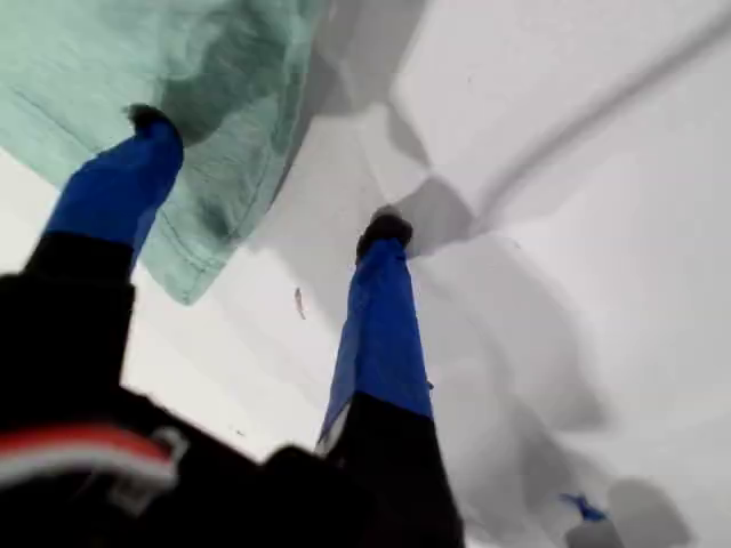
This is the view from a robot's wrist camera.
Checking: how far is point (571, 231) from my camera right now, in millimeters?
135
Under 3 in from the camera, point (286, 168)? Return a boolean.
false
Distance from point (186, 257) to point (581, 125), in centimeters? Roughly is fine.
13
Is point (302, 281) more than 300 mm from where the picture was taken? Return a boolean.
false
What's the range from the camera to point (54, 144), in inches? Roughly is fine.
7
